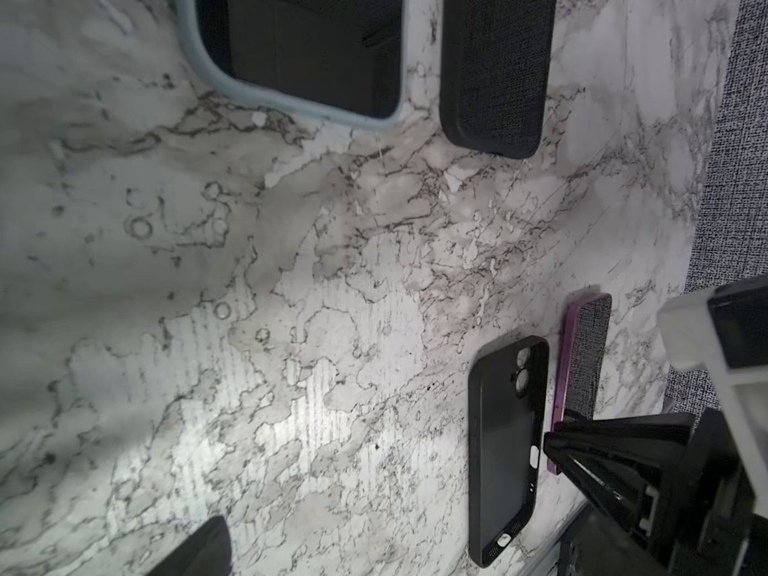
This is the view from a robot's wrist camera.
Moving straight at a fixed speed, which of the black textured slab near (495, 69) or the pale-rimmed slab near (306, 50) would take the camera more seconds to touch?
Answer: the black textured slab
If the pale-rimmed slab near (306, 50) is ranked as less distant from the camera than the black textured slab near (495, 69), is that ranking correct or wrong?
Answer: correct
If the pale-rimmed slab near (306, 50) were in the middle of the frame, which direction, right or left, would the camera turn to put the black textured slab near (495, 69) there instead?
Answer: right
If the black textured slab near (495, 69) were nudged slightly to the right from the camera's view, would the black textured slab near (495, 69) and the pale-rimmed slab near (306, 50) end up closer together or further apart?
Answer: further apart
